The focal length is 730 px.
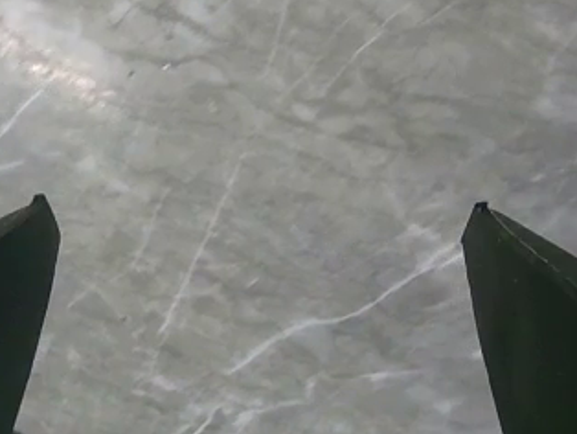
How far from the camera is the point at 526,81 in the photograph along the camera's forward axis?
0.271 metres

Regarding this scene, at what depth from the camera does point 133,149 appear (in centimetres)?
29.2

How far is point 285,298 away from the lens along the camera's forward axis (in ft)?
1.007

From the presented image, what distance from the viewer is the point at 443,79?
274 mm

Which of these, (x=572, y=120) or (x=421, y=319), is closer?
(x=572, y=120)

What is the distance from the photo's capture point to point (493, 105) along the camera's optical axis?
27.5 centimetres

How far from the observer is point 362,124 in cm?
28.1

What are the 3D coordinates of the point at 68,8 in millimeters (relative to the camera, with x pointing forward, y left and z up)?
(275, 86, 82)

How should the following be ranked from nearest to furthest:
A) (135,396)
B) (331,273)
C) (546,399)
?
(546,399), (331,273), (135,396)

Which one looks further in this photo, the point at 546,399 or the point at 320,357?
the point at 320,357

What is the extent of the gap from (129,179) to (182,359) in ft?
0.270

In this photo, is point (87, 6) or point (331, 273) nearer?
point (87, 6)

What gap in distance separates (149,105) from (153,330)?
0.319 ft

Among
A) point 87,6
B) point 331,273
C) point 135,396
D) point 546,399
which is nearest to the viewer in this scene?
point 546,399

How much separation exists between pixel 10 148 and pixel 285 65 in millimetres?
119

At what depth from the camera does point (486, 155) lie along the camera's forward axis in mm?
282

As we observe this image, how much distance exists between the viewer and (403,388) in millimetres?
316

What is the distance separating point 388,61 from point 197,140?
0.082 meters

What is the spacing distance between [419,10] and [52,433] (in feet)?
0.803

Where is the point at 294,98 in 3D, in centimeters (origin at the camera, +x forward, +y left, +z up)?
(28.0, -0.3, 4.6)

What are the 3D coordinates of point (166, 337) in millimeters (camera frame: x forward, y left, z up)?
(317, 52, -51)

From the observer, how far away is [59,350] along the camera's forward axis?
323 mm

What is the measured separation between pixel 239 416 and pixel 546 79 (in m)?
0.191
